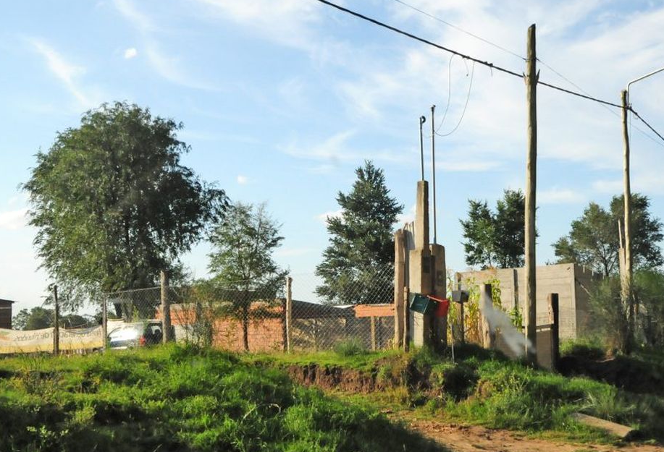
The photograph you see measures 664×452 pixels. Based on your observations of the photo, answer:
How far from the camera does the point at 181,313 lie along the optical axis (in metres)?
16.6

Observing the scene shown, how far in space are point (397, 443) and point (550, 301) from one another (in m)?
9.00

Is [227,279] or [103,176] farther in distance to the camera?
[103,176]

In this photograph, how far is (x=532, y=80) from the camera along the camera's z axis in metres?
15.6

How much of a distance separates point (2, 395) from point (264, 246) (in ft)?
63.8

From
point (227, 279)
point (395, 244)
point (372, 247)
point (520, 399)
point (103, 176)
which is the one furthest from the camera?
point (372, 247)

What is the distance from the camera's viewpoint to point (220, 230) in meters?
27.6

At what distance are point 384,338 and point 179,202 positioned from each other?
22.3 metres

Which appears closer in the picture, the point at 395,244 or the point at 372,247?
the point at 395,244

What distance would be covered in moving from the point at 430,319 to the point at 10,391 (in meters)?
7.56

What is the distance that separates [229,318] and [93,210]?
19302mm

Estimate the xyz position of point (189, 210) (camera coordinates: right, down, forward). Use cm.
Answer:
(-651, -72, 3698)

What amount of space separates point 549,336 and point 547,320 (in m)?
5.71

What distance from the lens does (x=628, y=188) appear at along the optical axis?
765 inches

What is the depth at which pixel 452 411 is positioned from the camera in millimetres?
11800

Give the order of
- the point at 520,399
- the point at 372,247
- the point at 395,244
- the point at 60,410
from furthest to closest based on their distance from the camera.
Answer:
the point at 372,247 → the point at 395,244 → the point at 520,399 → the point at 60,410

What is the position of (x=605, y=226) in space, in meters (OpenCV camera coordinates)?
(21.17, 0.04, 60.46)

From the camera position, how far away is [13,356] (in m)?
12.1

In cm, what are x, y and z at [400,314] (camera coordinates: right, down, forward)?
(120, 155, 1383)

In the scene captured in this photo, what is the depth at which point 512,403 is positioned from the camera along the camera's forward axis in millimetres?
11648

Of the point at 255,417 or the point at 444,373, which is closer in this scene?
the point at 255,417

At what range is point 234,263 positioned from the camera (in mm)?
24693

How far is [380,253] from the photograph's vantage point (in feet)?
153
